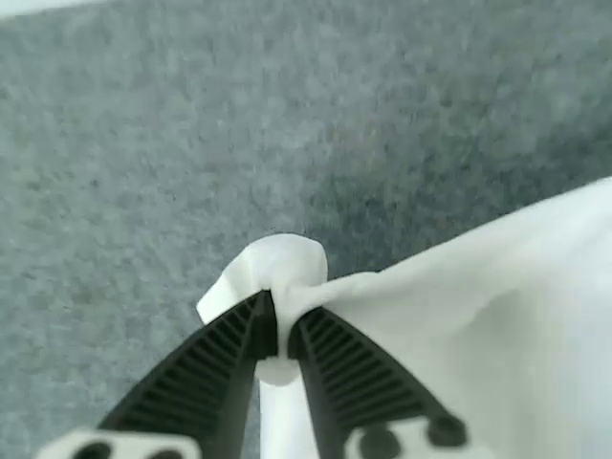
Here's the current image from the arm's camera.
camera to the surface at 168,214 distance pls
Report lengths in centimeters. Approximately 23.7 cm.
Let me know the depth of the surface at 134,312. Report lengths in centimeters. That's 22.7 cm.
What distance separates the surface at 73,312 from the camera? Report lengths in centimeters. 23.0 cm, roughly.
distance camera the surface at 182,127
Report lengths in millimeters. Roughly 249 mm from the viewpoint.
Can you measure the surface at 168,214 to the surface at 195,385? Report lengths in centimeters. It comes to 16.1 cm.
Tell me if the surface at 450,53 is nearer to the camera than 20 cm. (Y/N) N
